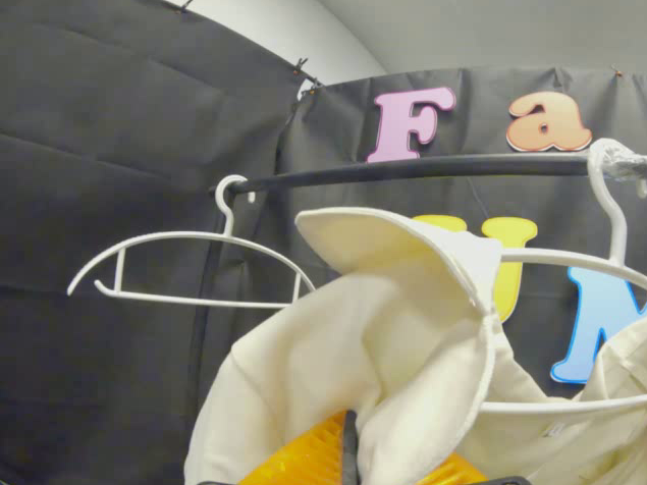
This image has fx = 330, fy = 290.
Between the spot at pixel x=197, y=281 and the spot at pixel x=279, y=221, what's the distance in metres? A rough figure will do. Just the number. 0.35
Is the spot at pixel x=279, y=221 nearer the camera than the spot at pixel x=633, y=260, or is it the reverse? spot at pixel x=633, y=260
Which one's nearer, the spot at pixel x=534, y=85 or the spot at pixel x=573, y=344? spot at pixel x=573, y=344
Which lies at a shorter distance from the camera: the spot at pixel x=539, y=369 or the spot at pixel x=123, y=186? spot at pixel x=539, y=369
